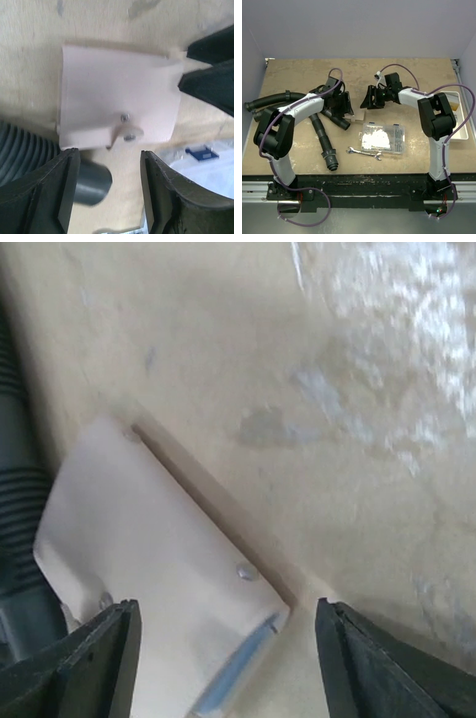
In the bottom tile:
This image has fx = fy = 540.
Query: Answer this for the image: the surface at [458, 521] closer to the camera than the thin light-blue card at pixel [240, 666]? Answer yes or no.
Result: yes
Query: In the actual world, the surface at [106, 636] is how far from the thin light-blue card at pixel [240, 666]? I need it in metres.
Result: ~0.069m
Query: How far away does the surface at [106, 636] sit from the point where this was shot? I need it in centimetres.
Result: It's roughly 11.3cm from the lens.
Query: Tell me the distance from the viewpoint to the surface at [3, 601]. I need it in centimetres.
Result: It's roughly 23.7cm from the lens.
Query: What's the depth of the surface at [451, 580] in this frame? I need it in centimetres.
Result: Somewhere near 13.4cm.
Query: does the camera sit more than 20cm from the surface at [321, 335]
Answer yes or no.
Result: no
